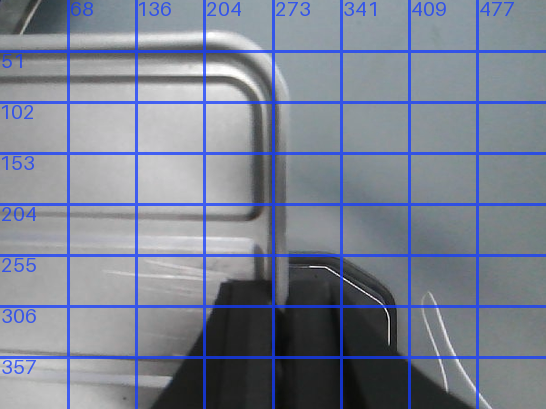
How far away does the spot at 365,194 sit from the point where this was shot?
87.9 centimetres
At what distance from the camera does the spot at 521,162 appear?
90.3 centimetres
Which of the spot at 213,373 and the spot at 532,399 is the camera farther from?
The spot at 532,399
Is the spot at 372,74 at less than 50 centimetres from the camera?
No
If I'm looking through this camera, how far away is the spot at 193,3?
102.1 centimetres
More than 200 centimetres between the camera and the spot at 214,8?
No
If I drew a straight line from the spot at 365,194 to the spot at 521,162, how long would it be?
32.2 centimetres
